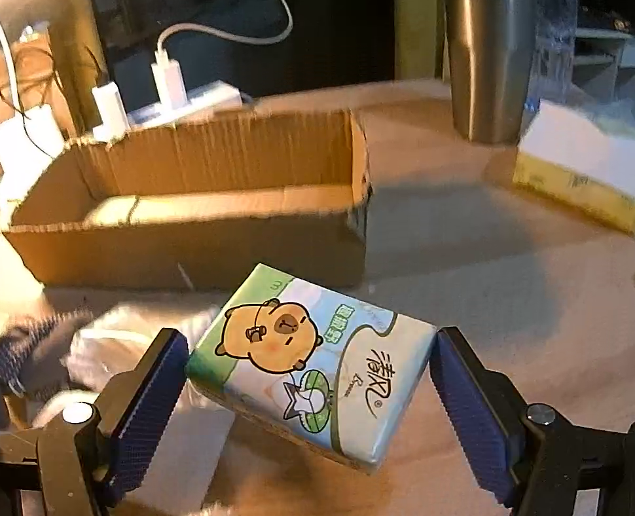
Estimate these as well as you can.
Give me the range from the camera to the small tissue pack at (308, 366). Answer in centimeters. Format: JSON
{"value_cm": 11}
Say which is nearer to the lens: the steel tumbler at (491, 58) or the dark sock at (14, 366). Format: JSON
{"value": "dark sock"}
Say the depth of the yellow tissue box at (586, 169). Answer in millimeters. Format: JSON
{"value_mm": 249}
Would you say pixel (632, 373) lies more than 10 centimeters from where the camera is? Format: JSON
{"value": true}
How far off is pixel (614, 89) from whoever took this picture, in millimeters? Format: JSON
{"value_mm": 1111}
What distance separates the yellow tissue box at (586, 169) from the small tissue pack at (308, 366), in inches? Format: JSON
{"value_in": 10}
